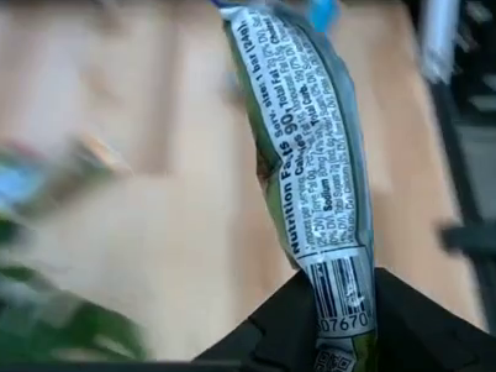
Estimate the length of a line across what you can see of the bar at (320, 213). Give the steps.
Real size ≈ 2.3 cm
Edge pixels: (275, 223), (370, 203)
Size in the image = √((370 − 275)² + (223 − 203)²) = 97 px
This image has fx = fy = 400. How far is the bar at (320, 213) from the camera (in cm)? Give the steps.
Distance from the camera = focal length × real size / size in the image = 400 × 2.3 / 97 = 9.5 cm
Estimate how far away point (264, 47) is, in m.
0.098
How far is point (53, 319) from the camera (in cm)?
19.8
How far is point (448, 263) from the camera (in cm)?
30.9
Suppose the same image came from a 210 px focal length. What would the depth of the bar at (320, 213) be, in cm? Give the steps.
Distance from the camera = focal length × real size / size in the image = 210 × 2.3 / 97 = 5.0 cm
